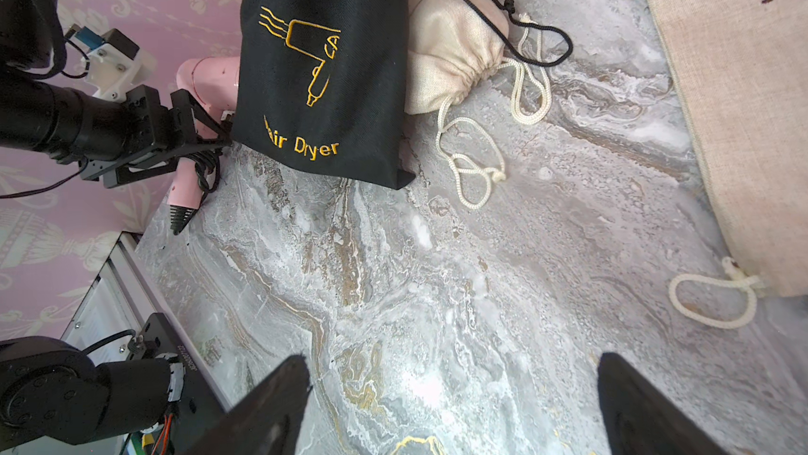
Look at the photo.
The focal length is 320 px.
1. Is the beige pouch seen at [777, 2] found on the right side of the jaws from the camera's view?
yes
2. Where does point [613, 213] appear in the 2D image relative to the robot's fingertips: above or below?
above
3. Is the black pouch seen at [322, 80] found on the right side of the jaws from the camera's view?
no
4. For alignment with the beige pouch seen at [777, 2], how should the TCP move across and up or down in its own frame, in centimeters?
22.0 right, 9.7 up
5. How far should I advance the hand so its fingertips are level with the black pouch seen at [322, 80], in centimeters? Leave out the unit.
21.5
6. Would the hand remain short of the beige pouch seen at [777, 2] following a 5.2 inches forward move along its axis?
yes
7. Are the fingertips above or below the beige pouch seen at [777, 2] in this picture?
below
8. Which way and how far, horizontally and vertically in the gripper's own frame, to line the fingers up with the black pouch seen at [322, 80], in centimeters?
10.7 left, 4.5 up
